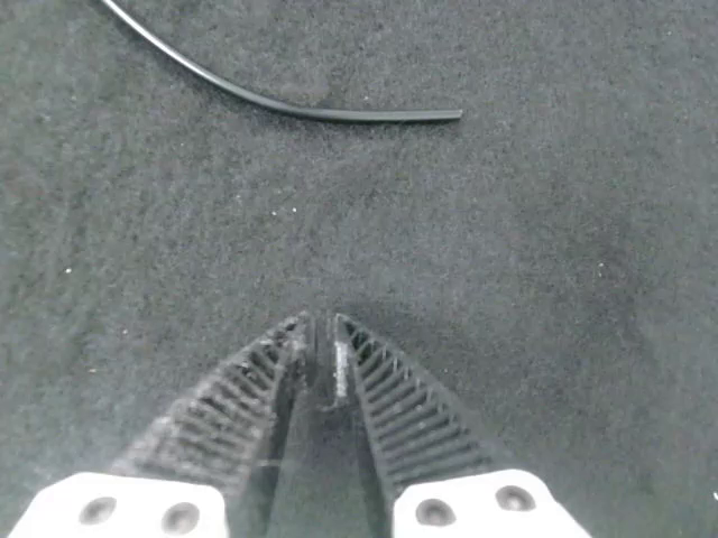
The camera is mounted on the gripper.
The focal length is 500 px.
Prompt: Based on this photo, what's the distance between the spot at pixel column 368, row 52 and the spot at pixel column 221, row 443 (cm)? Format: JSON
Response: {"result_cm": 11.5}

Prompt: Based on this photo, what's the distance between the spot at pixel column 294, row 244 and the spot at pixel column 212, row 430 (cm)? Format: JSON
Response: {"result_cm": 6.4}

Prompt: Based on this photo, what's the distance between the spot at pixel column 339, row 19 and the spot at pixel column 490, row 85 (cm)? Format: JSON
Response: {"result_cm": 4.9}

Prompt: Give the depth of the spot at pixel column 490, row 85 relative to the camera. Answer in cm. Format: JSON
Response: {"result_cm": 15.4}

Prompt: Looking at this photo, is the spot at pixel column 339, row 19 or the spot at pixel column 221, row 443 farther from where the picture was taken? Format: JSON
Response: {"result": "spot at pixel column 339, row 19"}

